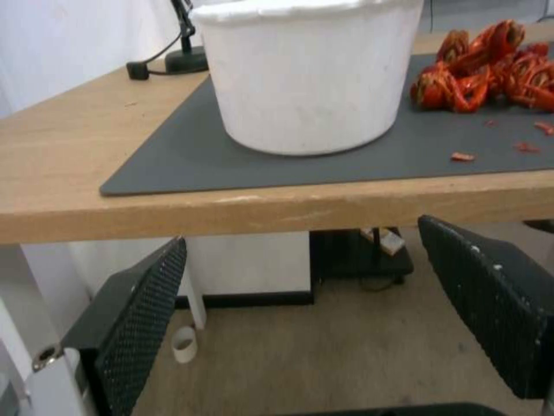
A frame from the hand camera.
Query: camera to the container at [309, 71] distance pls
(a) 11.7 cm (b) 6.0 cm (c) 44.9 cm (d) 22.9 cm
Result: d
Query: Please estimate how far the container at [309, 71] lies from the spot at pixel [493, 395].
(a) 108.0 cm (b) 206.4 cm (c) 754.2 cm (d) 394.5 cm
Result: a
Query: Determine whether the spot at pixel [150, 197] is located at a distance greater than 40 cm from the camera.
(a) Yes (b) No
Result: b
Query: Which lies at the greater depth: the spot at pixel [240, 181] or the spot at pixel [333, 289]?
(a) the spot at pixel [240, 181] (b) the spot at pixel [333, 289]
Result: b
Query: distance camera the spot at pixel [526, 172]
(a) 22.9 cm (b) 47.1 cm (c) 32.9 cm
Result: a
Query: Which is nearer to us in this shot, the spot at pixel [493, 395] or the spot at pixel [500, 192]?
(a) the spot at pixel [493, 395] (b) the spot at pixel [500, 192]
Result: b
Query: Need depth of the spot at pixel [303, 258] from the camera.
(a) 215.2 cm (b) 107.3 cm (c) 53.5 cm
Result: b
